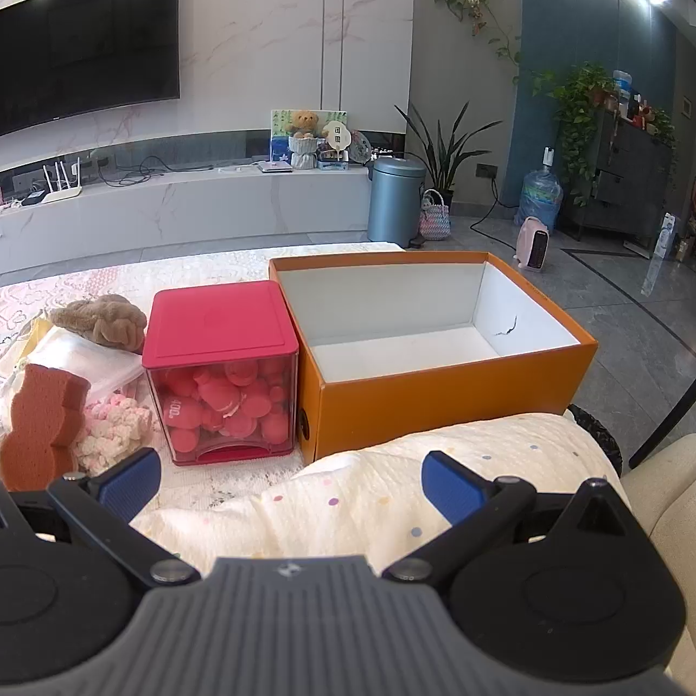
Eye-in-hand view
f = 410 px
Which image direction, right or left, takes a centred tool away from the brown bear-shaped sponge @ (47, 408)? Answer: right
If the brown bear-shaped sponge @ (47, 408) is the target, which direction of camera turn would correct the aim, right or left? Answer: left
